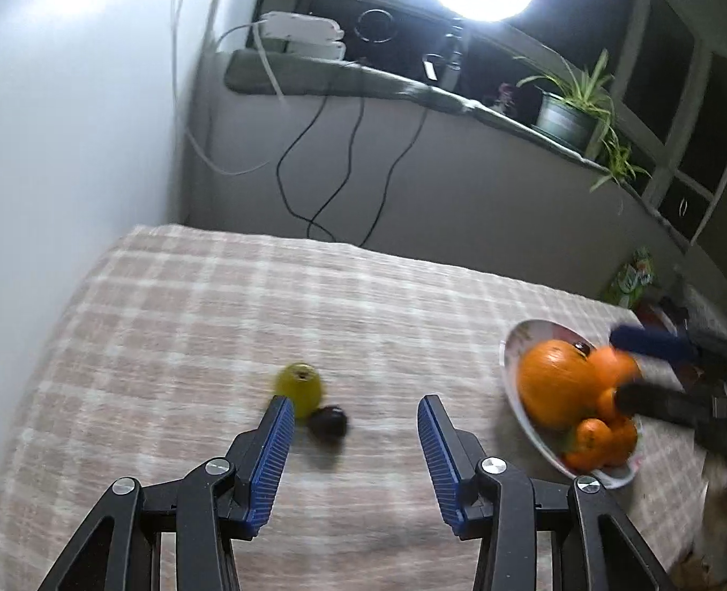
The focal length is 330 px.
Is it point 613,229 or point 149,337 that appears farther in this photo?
point 613,229

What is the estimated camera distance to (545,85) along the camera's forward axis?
58.7 centimetres

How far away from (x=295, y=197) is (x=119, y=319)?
420mm

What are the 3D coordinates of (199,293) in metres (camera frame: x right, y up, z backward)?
(-0.134, 0.004, -0.245)

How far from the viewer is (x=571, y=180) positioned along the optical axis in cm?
61.4

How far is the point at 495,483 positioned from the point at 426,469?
13.2 centimetres

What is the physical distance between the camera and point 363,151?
0.535 m

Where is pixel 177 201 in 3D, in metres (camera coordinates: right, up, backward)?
(-0.320, 0.169, -0.487)

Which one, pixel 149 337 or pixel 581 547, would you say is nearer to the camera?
pixel 581 547

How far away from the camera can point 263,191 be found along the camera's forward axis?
1.826 ft

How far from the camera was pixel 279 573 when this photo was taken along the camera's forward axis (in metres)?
0.113

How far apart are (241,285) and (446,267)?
0.234 meters

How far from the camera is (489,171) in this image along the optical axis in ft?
1.946

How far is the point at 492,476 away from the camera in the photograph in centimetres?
6.8

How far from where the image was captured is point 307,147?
1.687 ft

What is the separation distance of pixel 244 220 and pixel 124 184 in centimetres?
30.9

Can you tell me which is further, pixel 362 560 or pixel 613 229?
pixel 613 229
